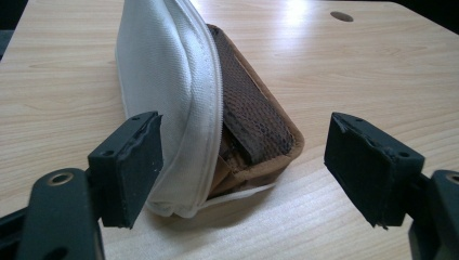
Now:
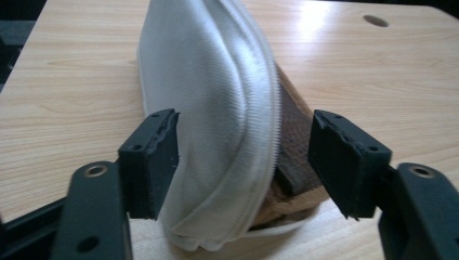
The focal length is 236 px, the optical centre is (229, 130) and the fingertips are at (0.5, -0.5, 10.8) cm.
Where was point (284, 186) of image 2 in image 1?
[245, 157]
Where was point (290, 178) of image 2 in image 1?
[249, 149]
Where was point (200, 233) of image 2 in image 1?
[172, 195]
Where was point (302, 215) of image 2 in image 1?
[264, 182]
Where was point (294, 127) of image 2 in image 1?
[254, 107]
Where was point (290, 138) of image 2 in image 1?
[249, 116]
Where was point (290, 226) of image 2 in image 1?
[252, 191]
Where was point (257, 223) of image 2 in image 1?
[223, 189]
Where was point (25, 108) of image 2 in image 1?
[10, 108]
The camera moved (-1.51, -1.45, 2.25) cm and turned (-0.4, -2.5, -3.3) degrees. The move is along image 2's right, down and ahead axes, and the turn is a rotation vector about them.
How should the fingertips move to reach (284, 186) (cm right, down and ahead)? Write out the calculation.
In image 1: (245, 157)
Lens distortion: small
Without the rotation = (245, 157) rotated by (0.4, 2.5, 3.3) degrees = (254, 157)
Disparity in x = 254 − 284 = -30 px
Pixels from centre = 254 − 229 = 25 px
Depth = (focal length × move right − pixels from centre × move ahead) ÷ disparity = (236 × (-1.51) − 25 × 2.25) ÷ (-30) = (-356.36 − 56.25) ÷ (-30) = -412.61 ÷ (-30) = 13.8 cm
Right of the camera = (x − centre x) × depth ÷ focal length = (284 − 229) × 13.8 ÷ 236 = 3.2 cm
Down from the camera = (y − centre y) × depth ÷ focal length = (186 − 130) × 13.8 ÷ 236 = 3.3 cm
Offset = (right, down, depth) − fingertips = (3.2, 3.3, 13.8) − (0.5, -0.5, 10.8) = (2.7, 3.8, 3.0) cm
If I closed now, would that point be between the fingertips? no
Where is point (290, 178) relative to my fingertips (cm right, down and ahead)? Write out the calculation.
In image 1: (249, 149)
Lens distortion: small
Without the rotation = (249, 149) rotated by (0.4, 2.5, 3.3) degrees = (258, 149)
Disparity in x = 258 − 290 = -32 px
Pixels from centre = 258 − 229 = 29 px
Depth = (focal length × move right − pixels from centre × move ahead) ÷ disparity = (236 × (-1.51) − 29 × 2.25) ÷ (-32) = (-356.36 − 65.25) ÷ (-32) = -421.61 ÷ (-32) = 13.2 cm
Right of the camera = (x − centre x) × depth ÷ focal length = (290 − 229) × 13.2 ÷ 236 = 3.4 cm
Down from the camera = (y − centre y) × depth ÷ focal length = (178 − 130) × 13.2 ÷ 236 = 2.7 cm
Offset = (right, down, depth) − fingertips = (3.4, 2.7, 13.2) − (0.5, -0.5, 10.8) = (2.9, 3.2, 2.4) cm
If I closed now, would that point be between the fingertips? no
